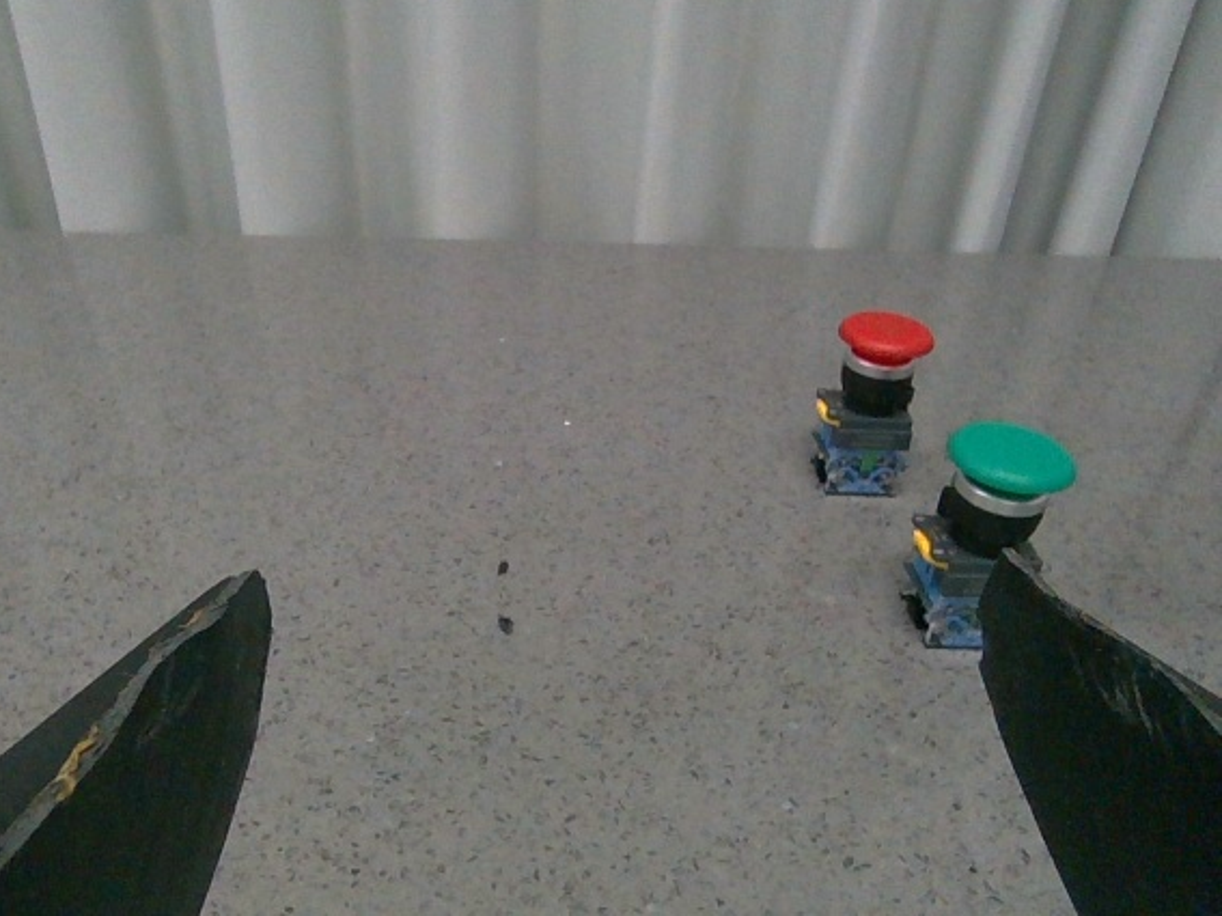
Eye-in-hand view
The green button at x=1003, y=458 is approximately 3.6 centimetres in width.
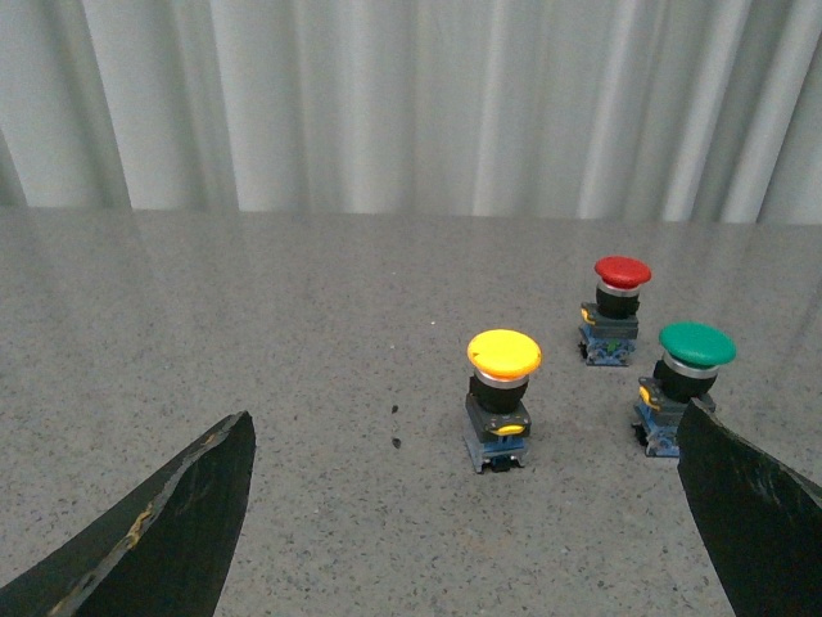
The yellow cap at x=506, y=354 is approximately 3.8 centimetres in width.
